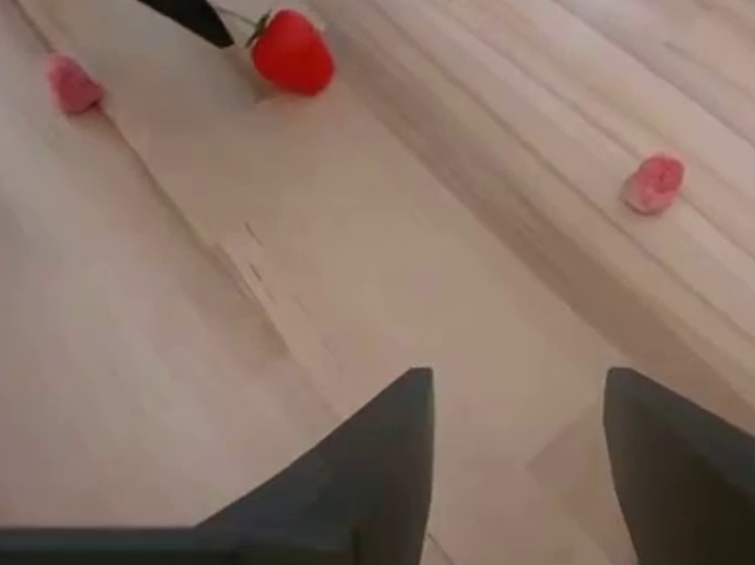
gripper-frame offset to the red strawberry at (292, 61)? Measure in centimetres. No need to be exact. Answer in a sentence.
In the end effector's own frame, reaching the red strawberry at (292, 61) takes a move of 11 cm left, 5 cm up and 26 cm forward.

